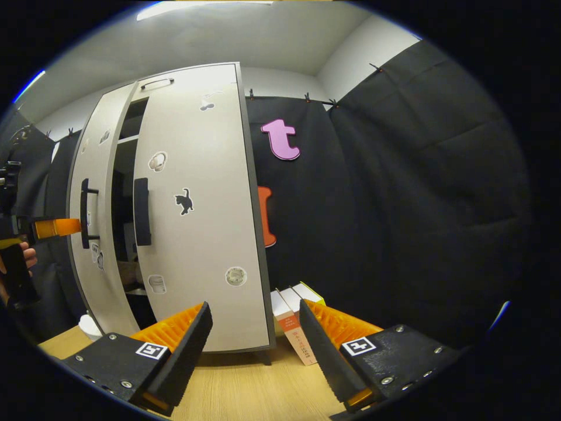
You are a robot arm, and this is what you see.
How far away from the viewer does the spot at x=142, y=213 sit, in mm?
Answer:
288mm
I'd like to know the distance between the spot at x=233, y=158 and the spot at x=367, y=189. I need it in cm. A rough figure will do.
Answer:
77cm
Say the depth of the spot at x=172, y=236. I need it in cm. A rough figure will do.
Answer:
33cm
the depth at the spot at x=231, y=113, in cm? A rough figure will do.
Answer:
40cm
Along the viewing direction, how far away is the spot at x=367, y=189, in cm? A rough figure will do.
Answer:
91cm
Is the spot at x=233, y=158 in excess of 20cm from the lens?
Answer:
yes
